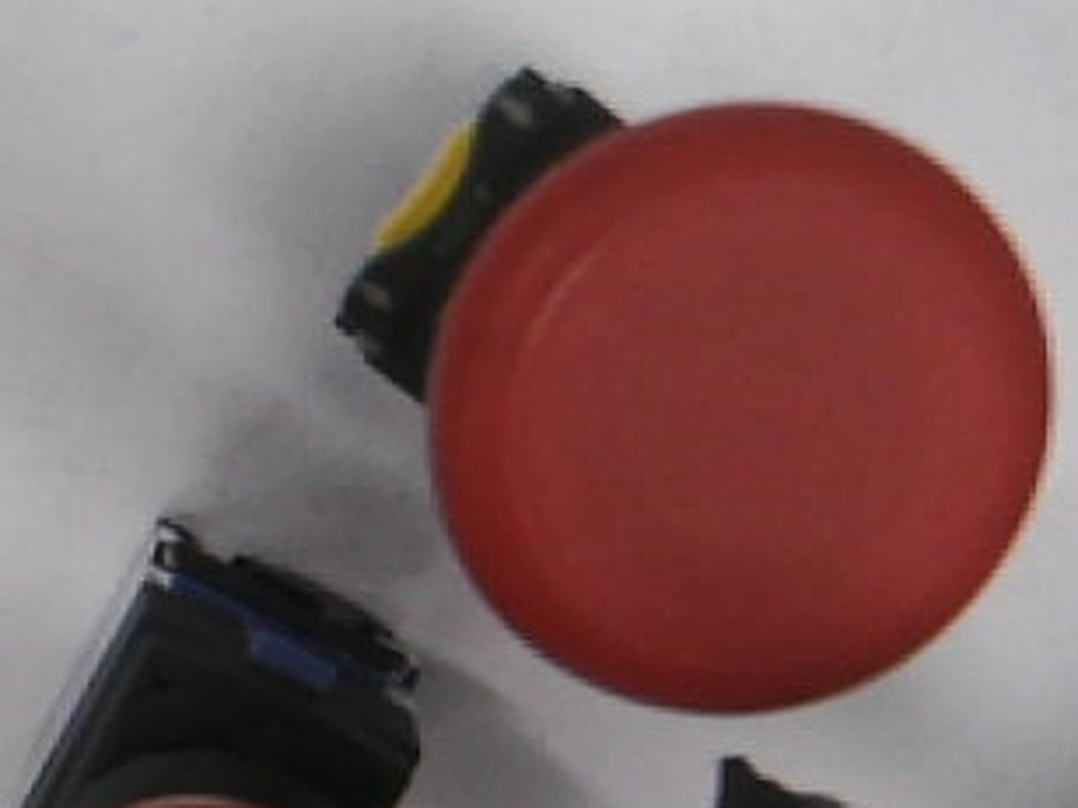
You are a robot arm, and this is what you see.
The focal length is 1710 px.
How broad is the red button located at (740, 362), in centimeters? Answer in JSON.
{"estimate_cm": 3.8}

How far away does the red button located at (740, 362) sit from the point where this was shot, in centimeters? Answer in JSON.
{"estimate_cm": 10.4}

